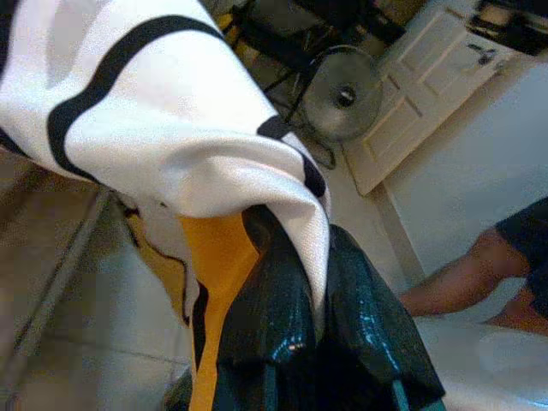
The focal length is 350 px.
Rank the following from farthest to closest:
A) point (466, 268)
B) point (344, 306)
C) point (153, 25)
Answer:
point (466, 268), point (153, 25), point (344, 306)

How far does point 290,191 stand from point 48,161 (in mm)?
80

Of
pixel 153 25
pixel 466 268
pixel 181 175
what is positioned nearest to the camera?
pixel 181 175

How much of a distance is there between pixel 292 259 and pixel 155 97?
59 mm

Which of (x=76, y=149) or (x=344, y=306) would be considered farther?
(x=76, y=149)

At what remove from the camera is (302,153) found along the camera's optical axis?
0.085 meters

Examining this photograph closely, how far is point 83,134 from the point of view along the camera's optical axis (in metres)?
0.096

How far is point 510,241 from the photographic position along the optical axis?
2.888 feet

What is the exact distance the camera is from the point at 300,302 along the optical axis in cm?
6.1

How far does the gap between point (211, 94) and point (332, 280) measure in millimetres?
57

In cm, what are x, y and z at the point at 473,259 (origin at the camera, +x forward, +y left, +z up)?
(93.5, -52.7, -14.3)

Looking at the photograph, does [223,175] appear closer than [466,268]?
Yes

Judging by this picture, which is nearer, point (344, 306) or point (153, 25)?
point (344, 306)

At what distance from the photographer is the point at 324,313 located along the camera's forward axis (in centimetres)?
6.5

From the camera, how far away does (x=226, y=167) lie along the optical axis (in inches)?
3.08

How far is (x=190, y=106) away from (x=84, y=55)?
43 mm

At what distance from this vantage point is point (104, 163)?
9.2cm

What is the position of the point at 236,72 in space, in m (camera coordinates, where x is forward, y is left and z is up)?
(0.103, 0.012, 0.040)

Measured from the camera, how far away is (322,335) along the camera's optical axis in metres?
0.065

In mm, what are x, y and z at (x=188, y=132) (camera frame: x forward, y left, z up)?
(82, 21, 17)

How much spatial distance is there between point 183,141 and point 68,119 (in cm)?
4.5

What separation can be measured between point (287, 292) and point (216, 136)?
3.9 centimetres

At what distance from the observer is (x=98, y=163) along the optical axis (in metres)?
0.093
